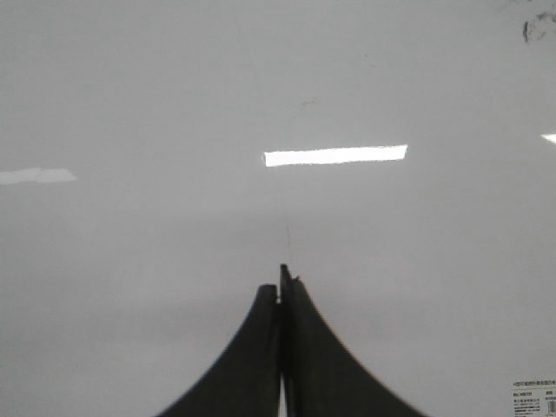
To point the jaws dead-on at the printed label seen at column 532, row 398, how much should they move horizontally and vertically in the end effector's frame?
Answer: right: 16.3 cm; down: 15.0 cm
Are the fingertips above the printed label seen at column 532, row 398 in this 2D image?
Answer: yes
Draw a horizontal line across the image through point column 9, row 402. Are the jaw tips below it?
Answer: no
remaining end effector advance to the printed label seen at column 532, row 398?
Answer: 12.0 cm
